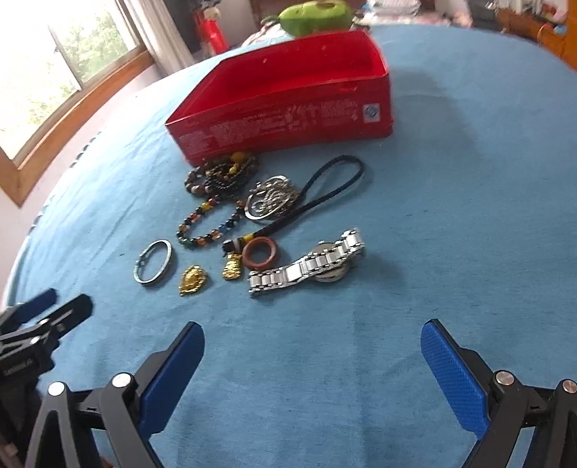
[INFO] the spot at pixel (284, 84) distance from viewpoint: 39 centimetres
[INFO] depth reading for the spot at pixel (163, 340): 19 centimetres
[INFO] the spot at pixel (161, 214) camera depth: 28 centimetres
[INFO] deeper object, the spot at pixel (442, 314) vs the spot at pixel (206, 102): the spot at pixel (206, 102)
